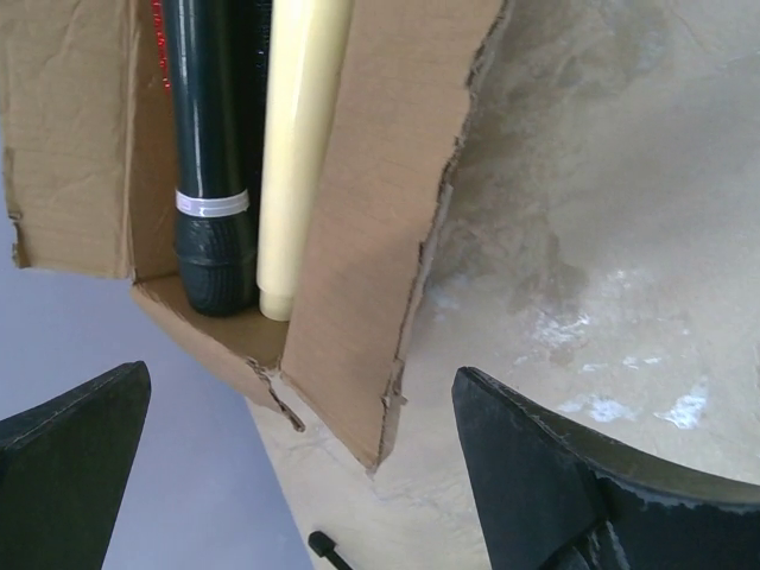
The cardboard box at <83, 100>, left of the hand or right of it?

left

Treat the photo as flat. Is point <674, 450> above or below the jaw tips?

below

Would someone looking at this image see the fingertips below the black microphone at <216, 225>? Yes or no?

yes

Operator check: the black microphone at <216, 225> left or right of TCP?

left

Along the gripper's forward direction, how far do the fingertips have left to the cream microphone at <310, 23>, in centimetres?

about 12.3 centimetres

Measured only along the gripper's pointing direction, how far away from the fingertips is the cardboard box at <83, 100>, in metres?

about 0.170 metres

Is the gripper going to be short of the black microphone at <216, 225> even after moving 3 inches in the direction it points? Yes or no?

yes

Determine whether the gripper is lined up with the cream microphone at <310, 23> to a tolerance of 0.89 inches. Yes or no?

no

